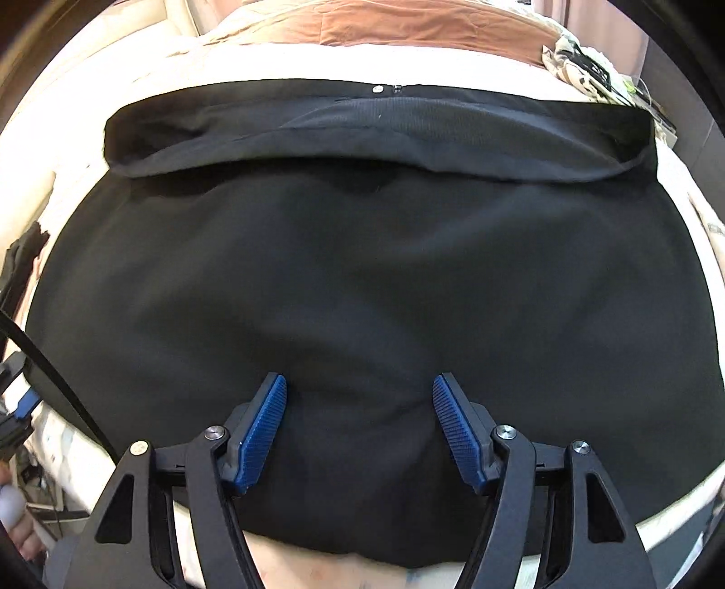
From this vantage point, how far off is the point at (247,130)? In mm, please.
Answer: 158
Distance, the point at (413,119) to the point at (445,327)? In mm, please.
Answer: 123
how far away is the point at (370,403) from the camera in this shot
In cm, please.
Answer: 12.9
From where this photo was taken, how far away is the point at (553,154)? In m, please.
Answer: 0.141
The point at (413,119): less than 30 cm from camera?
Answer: yes
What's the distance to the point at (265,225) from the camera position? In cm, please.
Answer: 14.6
